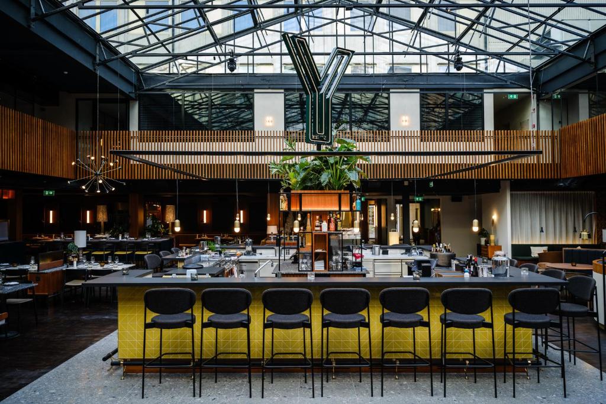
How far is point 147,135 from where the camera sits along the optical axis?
514 inches

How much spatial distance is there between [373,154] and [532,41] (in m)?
8.64

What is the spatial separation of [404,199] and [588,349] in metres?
9.12

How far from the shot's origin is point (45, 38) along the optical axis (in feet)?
29.4

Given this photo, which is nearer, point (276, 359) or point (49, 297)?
point (276, 359)

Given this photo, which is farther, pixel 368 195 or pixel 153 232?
pixel 368 195

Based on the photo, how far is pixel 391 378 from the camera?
15.5 ft

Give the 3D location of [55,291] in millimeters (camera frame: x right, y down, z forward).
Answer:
(-5487, 1980, 8609)

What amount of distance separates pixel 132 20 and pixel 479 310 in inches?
465

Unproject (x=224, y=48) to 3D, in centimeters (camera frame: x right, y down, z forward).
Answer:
(-269, -526, 1334)

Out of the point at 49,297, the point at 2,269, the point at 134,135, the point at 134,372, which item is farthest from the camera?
the point at 134,135

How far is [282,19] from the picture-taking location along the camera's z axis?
41.1ft

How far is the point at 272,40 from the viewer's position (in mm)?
13484

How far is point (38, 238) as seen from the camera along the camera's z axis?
1595 centimetres

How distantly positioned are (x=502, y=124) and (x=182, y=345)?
1597cm

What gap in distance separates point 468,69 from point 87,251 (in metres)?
14.7

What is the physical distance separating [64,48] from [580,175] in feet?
47.9

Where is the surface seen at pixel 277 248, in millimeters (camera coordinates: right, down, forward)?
(-707, 1269, 10680)

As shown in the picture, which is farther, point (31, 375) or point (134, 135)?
point (134, 135)

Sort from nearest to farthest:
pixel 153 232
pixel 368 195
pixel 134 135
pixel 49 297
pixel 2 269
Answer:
pixel 2 269 < pixel 49 297 < pixel 134 135 < pixel 153 232 < pixel 368 195

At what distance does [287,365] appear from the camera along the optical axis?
460 cm

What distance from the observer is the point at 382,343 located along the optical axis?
15.0ft

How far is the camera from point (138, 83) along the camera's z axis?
13.9 metres
